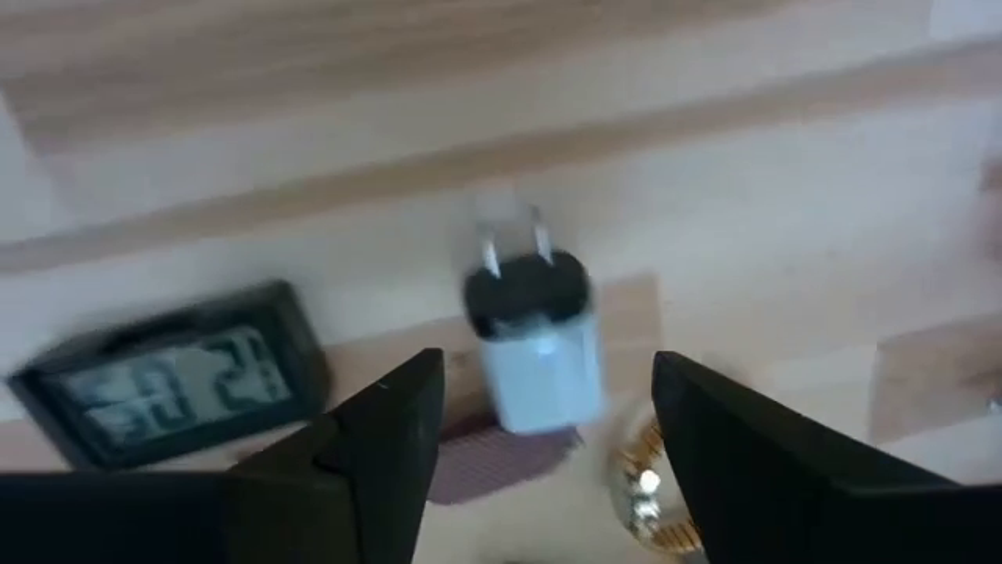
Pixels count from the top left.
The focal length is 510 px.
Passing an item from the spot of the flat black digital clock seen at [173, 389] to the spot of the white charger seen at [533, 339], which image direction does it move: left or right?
right
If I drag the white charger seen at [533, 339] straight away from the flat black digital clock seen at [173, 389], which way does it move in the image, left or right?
right
